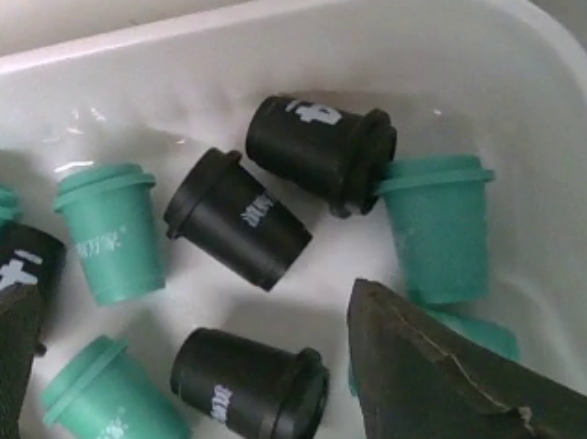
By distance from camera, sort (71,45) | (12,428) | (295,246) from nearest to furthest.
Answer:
(12,428), (71,45), (295,246)

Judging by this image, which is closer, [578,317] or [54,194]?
[578,317]

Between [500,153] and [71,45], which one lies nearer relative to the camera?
[71,45]

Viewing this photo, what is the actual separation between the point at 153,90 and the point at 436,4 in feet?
0.296

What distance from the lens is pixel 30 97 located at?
22.6 cm

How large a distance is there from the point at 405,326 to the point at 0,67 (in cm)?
15.0

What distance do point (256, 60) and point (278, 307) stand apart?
0.083m

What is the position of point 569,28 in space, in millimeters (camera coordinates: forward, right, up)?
(261, 93, 65)

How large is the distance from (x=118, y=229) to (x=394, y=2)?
0.352 ft

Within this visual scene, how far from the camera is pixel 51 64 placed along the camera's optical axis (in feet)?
0.681

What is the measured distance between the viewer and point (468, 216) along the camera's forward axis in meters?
0.223

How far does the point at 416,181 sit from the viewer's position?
0.220 metres

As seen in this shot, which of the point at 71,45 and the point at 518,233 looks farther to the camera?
the point at 518,233

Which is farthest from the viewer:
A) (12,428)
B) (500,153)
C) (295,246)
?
(500,153)

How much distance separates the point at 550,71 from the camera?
19.9cm

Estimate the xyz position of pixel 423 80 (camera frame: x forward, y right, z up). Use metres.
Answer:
(0.244, 0.041, 0.045)

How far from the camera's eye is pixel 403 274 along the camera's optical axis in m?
0.231

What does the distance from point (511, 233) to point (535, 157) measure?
32 mm

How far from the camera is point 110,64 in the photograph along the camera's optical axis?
21.4cm

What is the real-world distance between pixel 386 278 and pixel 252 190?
5.5 cm

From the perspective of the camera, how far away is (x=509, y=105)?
0.225 meters

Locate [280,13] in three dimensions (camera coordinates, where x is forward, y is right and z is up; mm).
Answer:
(204, -4, 57)

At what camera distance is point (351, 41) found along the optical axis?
222mm
